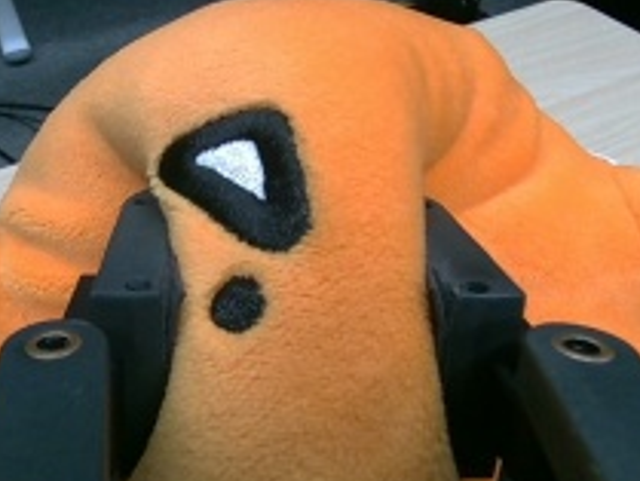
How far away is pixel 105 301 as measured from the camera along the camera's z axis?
75 millimetres

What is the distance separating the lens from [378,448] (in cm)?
8.0

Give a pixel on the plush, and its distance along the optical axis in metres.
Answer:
(292, 286), 0.083 metres

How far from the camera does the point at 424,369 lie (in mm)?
83

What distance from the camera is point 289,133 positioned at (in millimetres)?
89

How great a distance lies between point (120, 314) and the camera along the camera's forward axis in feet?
0.25

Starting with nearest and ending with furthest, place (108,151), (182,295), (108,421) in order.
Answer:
1. (108,421)
2. (182,295)
3. (108,151)

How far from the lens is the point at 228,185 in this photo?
88 millimetres

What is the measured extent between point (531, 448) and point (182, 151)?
0.06 m

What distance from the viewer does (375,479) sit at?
7.9 centimetres

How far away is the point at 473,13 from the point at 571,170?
5.612ft

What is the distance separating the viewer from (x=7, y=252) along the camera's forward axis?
0.11 meters

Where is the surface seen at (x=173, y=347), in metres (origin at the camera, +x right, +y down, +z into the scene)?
(-0.018, 0.013, 0.081)

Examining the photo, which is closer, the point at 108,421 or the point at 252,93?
the point at 108,421

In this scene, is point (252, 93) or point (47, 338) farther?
point (252, 93)

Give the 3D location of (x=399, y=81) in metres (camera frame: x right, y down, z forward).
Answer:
(0.011, -0.024, 0.100)

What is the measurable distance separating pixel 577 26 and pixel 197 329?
627mm
